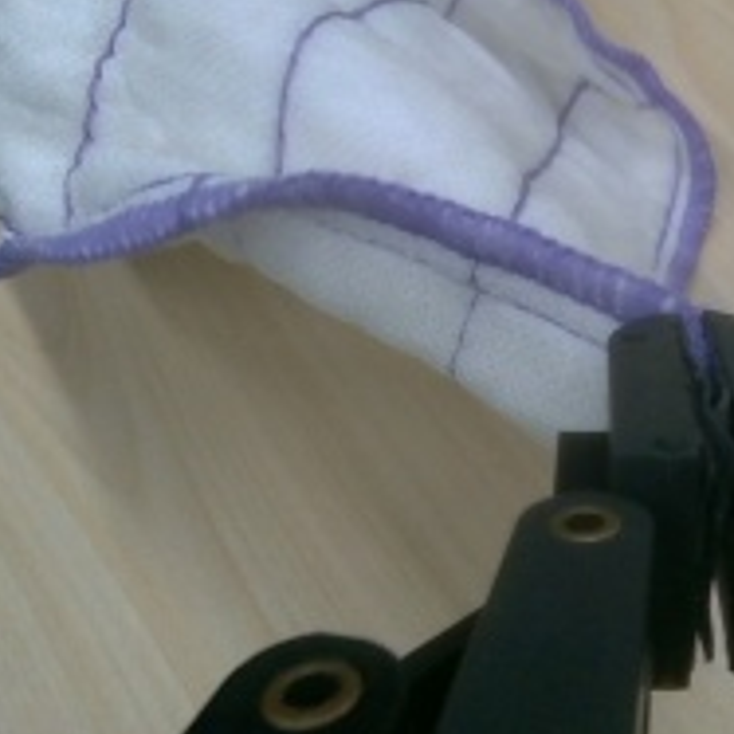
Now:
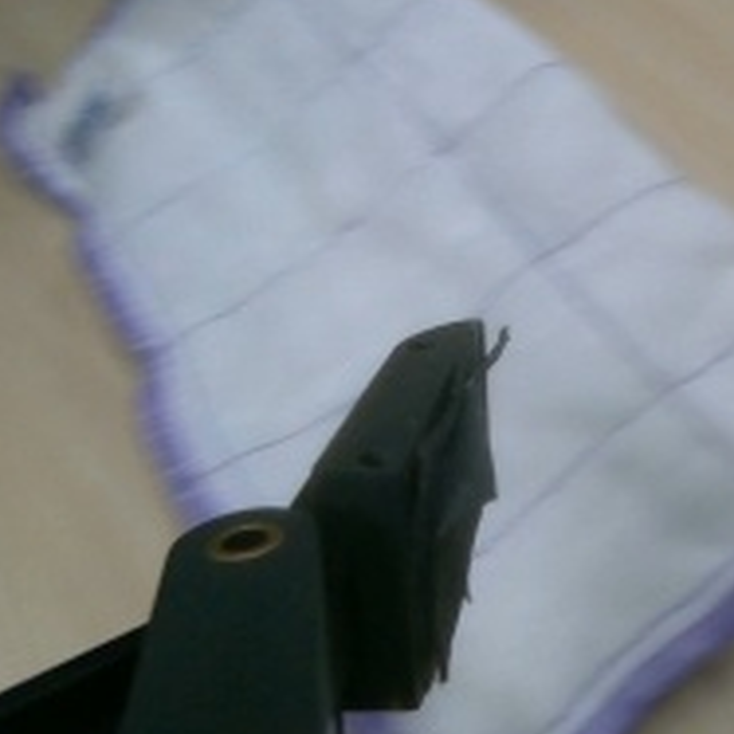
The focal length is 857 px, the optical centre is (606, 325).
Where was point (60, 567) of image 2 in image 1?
out of view
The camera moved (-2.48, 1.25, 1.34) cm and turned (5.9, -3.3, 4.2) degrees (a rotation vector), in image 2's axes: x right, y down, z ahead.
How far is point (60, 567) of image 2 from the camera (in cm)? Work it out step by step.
Match in image 1: out of view, so can't triangulate
Estimated depth ≈ 18.3 cm
